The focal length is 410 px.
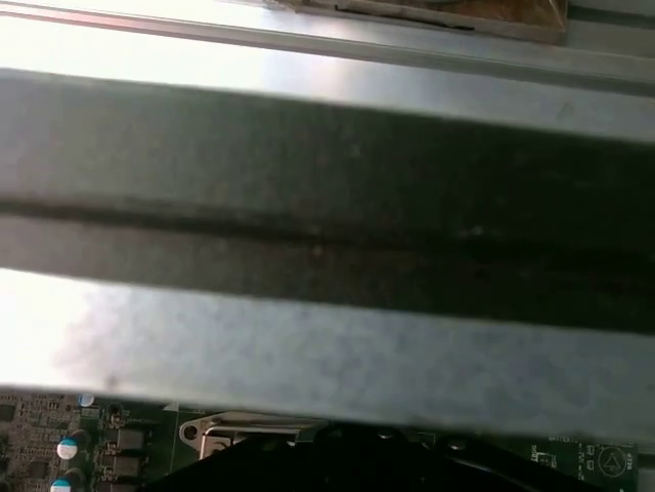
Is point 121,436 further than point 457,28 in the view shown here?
No

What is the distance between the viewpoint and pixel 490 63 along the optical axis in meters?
0.211

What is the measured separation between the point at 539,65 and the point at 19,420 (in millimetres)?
293

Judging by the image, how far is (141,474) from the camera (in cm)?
15.9

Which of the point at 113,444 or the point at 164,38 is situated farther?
the point at 164,38

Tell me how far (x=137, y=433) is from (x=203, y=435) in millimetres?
25

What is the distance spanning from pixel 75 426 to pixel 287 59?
0.192 metres

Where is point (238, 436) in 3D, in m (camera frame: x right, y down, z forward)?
(-0.034, 0.073, 0.160)

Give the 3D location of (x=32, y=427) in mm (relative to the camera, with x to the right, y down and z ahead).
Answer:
(-118, 71, 162)

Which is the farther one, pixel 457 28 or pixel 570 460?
pixel 457 28

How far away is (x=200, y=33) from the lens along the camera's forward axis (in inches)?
8.12

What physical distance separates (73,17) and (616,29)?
0.287 m

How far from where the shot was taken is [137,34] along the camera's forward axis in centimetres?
20.5

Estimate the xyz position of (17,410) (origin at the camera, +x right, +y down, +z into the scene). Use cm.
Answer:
(-12.4, 6.5, 16.2)

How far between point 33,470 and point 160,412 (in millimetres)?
53

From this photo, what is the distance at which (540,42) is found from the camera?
21.4 cm

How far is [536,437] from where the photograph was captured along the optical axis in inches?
6.69

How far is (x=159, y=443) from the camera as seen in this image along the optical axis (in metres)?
0.164

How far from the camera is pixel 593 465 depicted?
171 mm

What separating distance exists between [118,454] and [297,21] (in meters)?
0.217

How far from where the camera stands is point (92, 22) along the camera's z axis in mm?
205
